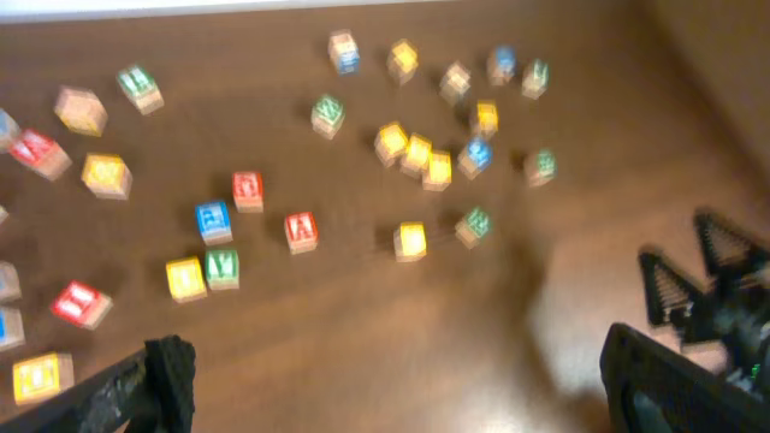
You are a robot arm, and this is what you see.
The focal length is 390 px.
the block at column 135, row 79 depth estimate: 45cm
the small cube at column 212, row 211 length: 5cm
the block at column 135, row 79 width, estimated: 3cm
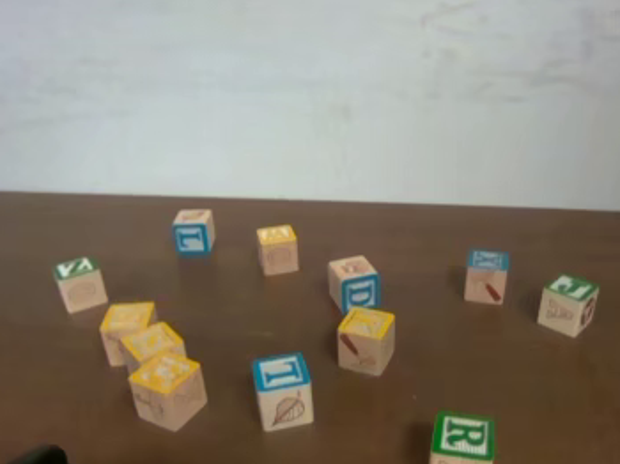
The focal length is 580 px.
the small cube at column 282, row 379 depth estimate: 33cm
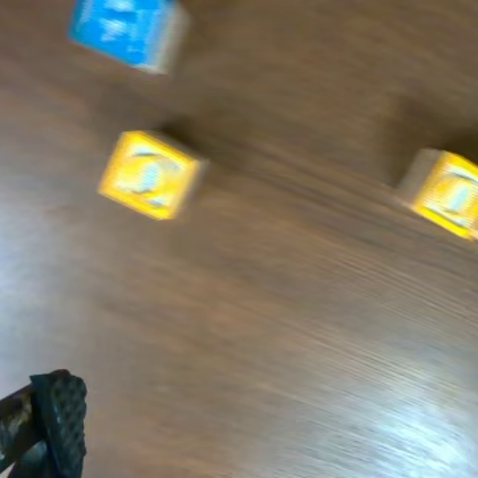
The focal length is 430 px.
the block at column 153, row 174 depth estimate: 19cm
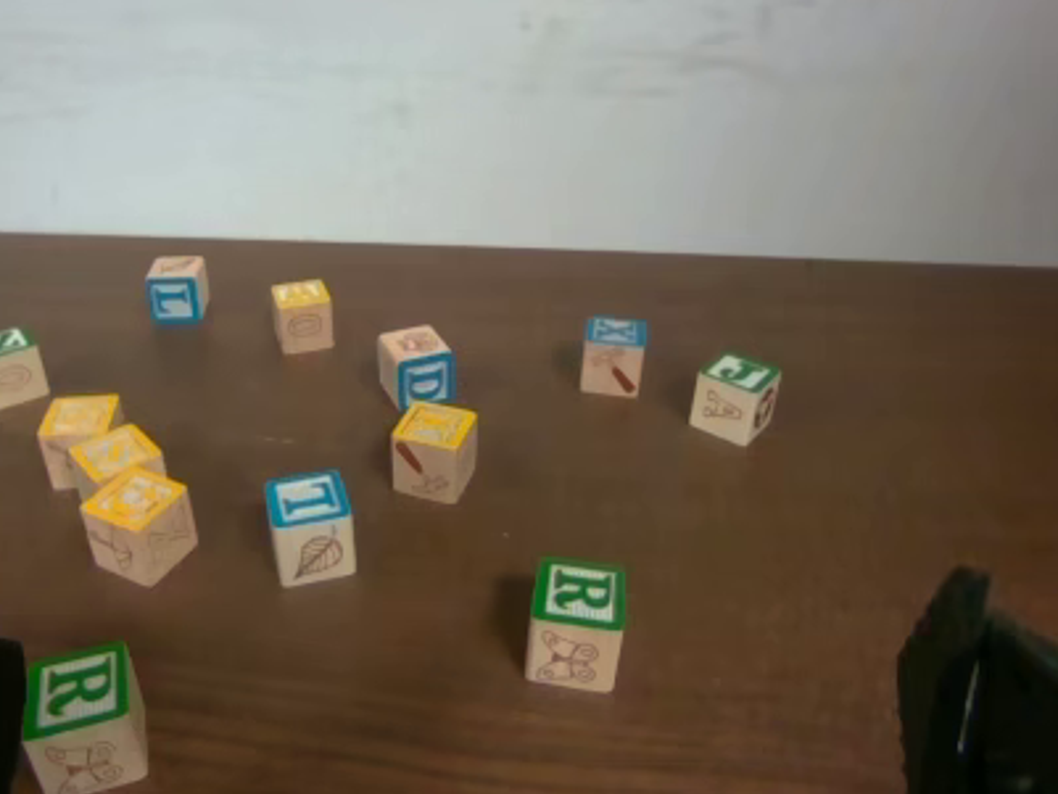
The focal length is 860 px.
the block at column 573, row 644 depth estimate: 28cm
